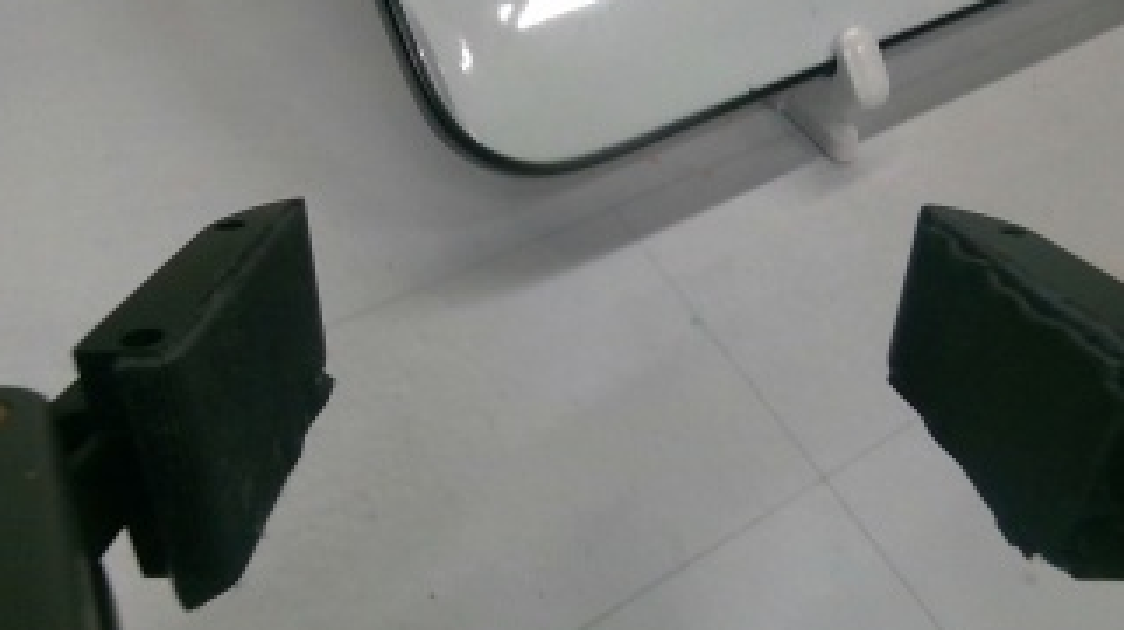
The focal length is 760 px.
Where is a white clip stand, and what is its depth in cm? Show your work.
Pixel: (824, 103)
Edges: (809, 138), (881, 61)
Size in pixels = √((881 - 809)² + (138 - 61)²) = 105 px
True size ≈ 3.1 cm
Distance = focal length · true size / size in pixels = 760 · 3.1 / 105 = 22.4 cm
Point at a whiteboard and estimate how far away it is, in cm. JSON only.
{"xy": [604, 15], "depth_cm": 18.4}
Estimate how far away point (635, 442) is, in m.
0.178
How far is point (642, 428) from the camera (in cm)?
18.0
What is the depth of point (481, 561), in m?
0.161
